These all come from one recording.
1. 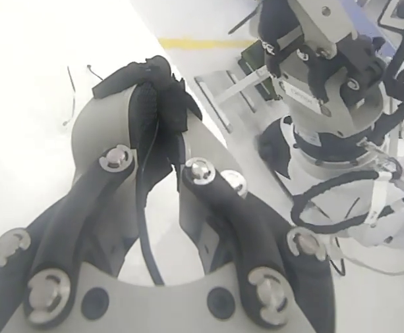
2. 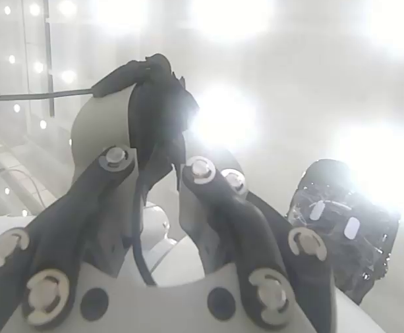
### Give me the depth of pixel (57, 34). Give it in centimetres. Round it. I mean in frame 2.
526 cm.

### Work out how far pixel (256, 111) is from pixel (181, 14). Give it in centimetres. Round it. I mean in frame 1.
120 cm.

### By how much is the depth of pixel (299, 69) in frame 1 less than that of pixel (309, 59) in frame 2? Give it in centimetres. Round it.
357 cm.

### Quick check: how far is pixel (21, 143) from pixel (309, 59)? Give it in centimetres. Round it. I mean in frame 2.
625 cm.

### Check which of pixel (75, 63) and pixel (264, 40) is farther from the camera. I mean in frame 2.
Pixel (75, 63).

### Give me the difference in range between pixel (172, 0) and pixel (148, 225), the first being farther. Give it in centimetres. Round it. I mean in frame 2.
375 cm.

